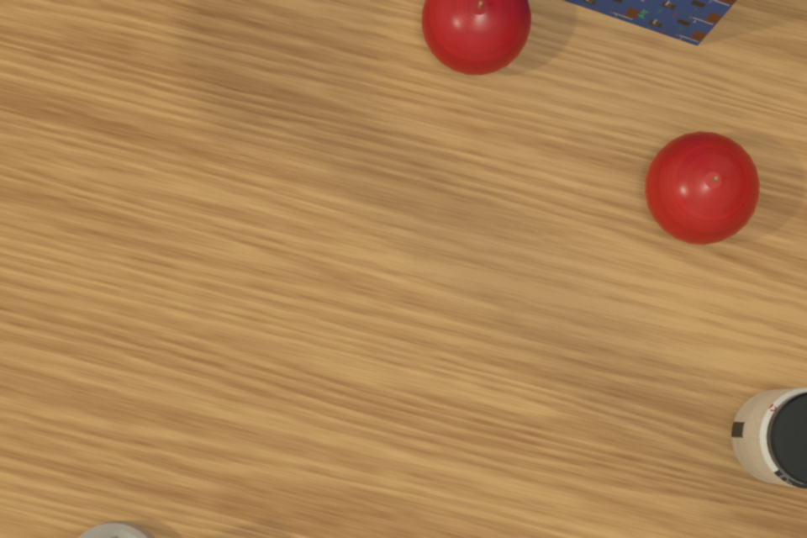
<question>Quick one: depth of the spot at pixel x=469, y=8? I need it in cm. Round it.</question>
<answer>109 centimeters, roughly.</answer>
<question>Need depth of the spot at pixel x=156, y=83 from the camera. I need it in cm. Round it.</question>
<answer>Somewhere near 116 centimeters.</answer>
<question>How far do you reckon the spot at pixel x=705, y=21 is from the spot at pixel x=732, y=229? I need it in cm. Round it.</question>
<answer>Best guess: 15 centimeters.</answer>
<question>What's the depth to the spot at pixel x=436, y=423? I need it in cm. Round it.</question>
<answer>I'd estimate 114 centimeters.</answer>
<question>Let me know the depth of the spot at pixel x=705, y=21. I need it in cm. Round it.</question>
<answer>110 centimeters.</answer>
<question>Could you tell me how far apart the spot at pixel x=568, y=208 and the spot at pixel x=436, y=423 really are? I need it in cm. Round it.</question>
<answer>They're about 18 centimeters apart.</answer>
<question>Kindly provide the distance between the spot at pixel x=156, y=83 and the spot at pixel x=695, y=29. I need it in cm. Round it.</question>
<answer>About 39 centimeters, straight-line.</answer>
<question>How far does the camera sit from the spot at pixel x=732, y=229? I need it in cm. Round it.</question>
<answer>Somewhere near 110 centimeters.</answer>
